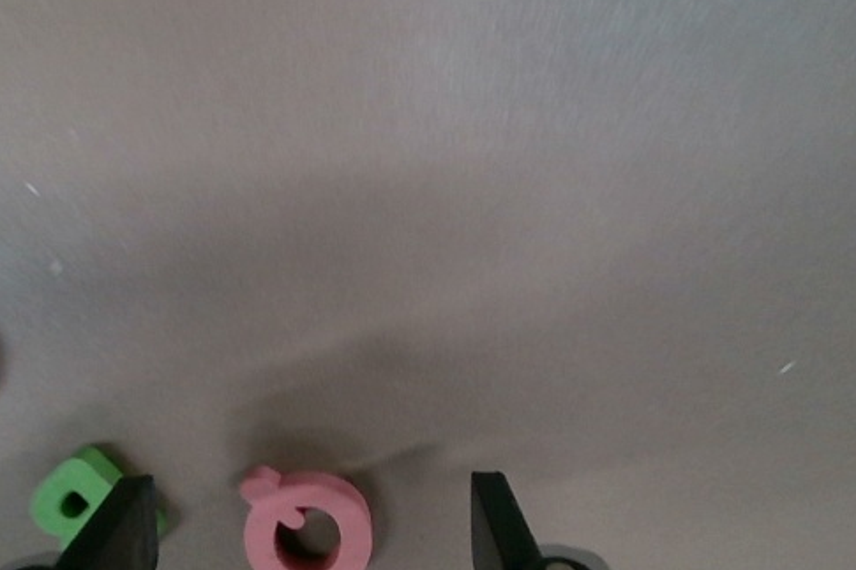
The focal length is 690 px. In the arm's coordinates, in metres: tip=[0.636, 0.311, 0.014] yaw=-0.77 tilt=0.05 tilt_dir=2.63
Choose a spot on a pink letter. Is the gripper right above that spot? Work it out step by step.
Pink letter: pixel (302, 530)
Going straight down, the gripper lands at: (315, 481)
Gap right in the image ≈ -0.004 m
Gap up in the image ≈ -0.018 m
Image right, in the arm's axes = (cos(yaw), sin(yaw)) = (cos(-0.77), sin(-0.77)) = (0.718, -0.696)
Image up, in the arm's axes = (-sin(yaw), cos(yaw)) = (0.696, 0.718)
Move = gap right × image right + gap up × image up = -0.004 × (0.718, -0.696) + (-0.018) × (0.696, 0.718) = (-0.015, -0.010) m
New position = tip + move = (0.636, 0.311) + (-0.015, -0.010) = (0.621, 0.301) m
Distance to move = √((-0.015)² + (-0.010)²) = 0.018 m
Lined up (within 0.02 m)? 0.018 < 0.02, so yes
